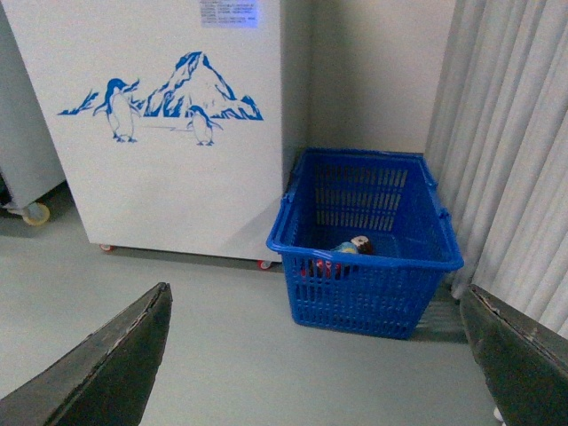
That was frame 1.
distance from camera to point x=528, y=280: 539 mm
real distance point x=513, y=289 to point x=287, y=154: 495 mm
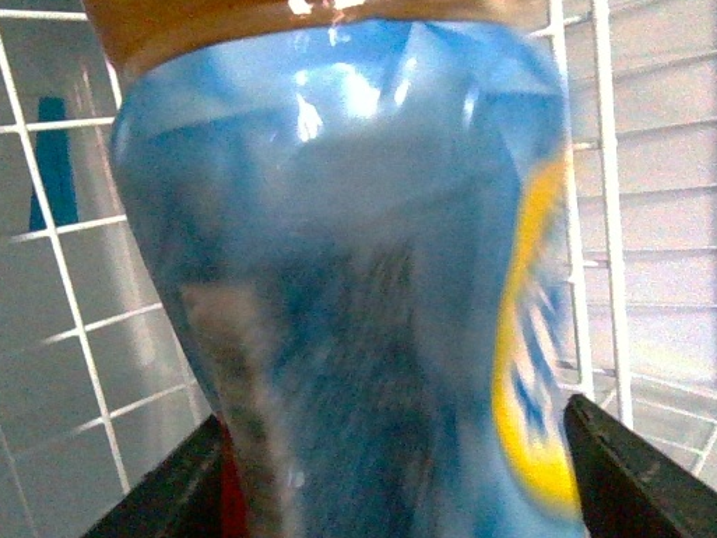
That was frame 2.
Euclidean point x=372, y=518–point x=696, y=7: 349 mm
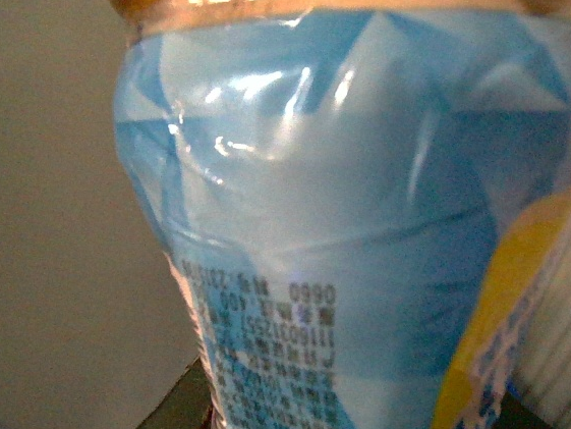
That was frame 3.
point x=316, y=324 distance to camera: 74 mm
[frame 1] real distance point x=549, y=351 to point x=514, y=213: 603 mm
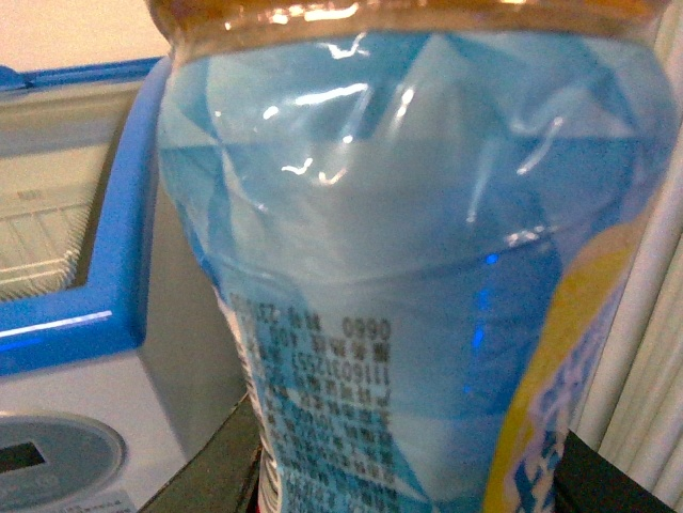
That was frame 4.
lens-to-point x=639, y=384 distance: 423 mm
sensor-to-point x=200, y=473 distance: 63 mm
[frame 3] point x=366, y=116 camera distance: 97 mm
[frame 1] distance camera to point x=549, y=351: 73 mm
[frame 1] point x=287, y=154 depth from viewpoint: 778 mm
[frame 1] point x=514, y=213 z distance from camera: 580 mm
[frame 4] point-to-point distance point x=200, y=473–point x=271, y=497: 15 mm
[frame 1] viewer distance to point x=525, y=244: 557 mm
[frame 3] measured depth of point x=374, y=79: 101 mm
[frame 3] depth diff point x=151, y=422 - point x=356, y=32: -47 mm
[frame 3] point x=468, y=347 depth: 81 mm
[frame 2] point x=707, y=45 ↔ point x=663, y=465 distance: 316 mm
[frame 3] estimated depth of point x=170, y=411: 66 mm
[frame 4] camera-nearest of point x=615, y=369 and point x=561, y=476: Point x=561, y=476
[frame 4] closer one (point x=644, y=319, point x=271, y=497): Point x=271, y=497
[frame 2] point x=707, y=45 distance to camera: 308 mm
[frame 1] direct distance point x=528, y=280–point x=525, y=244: 57 mm
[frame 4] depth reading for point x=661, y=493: 418 mm
